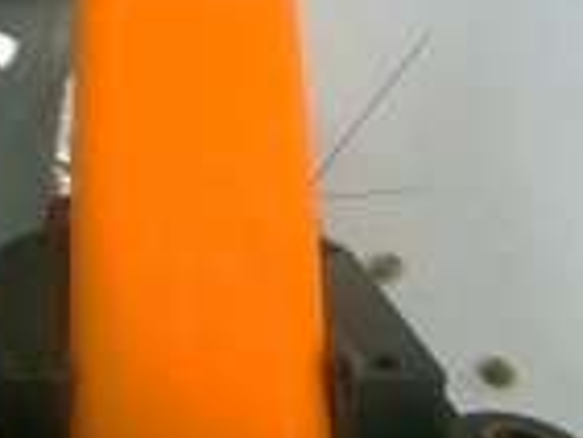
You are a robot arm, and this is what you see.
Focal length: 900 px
[request] How far does the orange brush handle near [196, 171] lie from the point of view of this shot?
A) 11.9 centimeters
B) 16.8 centimeters
C) 23.7 centimeters
D) 8.4 centimeters
[reply] D
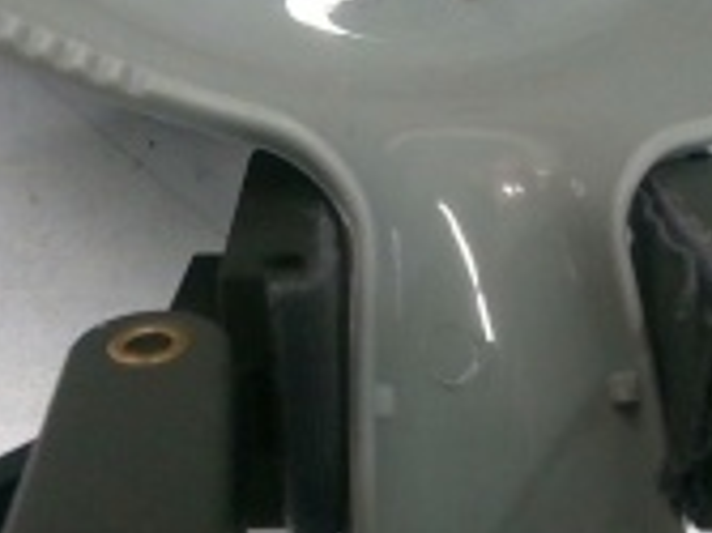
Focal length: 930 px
[request] How far does the dustpan near [496, 488] lie from the point of view of this shot?
A) 8.5 centimeters
B) 4.1 centimeters
C) 2.0 centimeters
D) 0.9 centimeters
[reply] A
